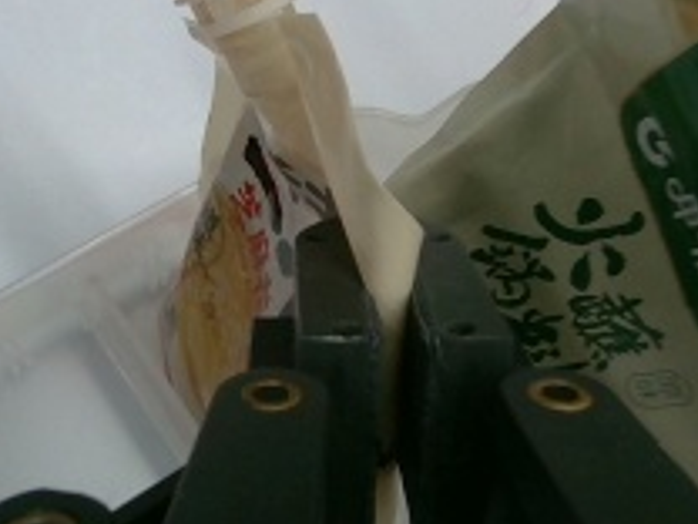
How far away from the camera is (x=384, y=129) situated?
27.8 cm

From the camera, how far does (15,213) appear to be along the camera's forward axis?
23.4cm

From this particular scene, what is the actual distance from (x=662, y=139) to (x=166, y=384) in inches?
6.53

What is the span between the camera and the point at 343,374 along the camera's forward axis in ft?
0.26

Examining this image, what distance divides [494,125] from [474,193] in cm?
1.9

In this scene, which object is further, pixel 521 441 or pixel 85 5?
pixel 85 5

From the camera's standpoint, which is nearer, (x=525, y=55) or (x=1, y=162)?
(x=525, y=55)

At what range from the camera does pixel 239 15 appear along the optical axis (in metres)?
0.09

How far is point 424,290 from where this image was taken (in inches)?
3.50

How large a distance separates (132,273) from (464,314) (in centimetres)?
18.2

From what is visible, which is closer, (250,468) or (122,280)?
(250,468)

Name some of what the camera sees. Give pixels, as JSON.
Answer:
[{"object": "cream spout pouch", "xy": [270, 122]}]

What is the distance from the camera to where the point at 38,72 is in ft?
0.81

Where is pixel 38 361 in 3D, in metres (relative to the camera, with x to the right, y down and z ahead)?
(-0.099, 0.032, 0.227)

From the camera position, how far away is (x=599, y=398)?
73mm

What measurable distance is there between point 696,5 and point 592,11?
0.03 m

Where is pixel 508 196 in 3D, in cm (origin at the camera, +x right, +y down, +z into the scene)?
(4.1, -1.7, 19.1)

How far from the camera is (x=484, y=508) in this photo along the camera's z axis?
81 millimetres
